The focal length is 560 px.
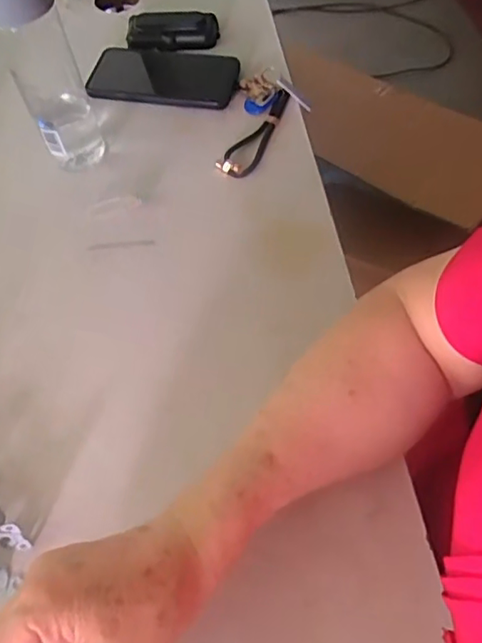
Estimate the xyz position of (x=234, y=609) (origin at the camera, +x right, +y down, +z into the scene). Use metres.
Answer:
(-0.004, 0.186, 0.382)

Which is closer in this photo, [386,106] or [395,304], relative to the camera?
[395,304]

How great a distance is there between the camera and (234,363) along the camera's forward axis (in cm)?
46.0

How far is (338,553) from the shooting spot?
15.18 inches

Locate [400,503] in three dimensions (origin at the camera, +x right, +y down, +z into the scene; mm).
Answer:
(107, 122, 388)

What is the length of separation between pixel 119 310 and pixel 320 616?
273mm

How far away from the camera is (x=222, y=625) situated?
37.9 cm

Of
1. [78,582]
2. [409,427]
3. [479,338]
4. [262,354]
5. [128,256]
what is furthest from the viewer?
[128,256]

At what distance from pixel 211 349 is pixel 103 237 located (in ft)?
0.507

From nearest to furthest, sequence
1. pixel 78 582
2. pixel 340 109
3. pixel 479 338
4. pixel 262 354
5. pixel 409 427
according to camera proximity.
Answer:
1. pixel 78 582
2. pixel 479 338
3. pixel 409 427
4. pixel 262 354
5. pixel 340 109

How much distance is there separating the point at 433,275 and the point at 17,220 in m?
0.386

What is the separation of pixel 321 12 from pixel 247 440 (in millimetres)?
2316

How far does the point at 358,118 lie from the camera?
3.785 ft

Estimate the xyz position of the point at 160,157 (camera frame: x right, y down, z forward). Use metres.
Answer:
(-0.083, -0.170, 0.566)

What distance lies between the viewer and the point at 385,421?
1.218ft

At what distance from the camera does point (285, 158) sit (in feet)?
1.850

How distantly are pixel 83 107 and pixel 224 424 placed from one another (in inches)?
13.52

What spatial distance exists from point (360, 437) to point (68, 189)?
1.207 ft

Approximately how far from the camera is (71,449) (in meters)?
0.426

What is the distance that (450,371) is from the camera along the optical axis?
391 millimetres

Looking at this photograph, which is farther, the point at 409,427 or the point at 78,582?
the point at 409,427

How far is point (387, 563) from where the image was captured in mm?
380

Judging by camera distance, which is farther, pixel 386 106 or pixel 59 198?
pixel 386 106
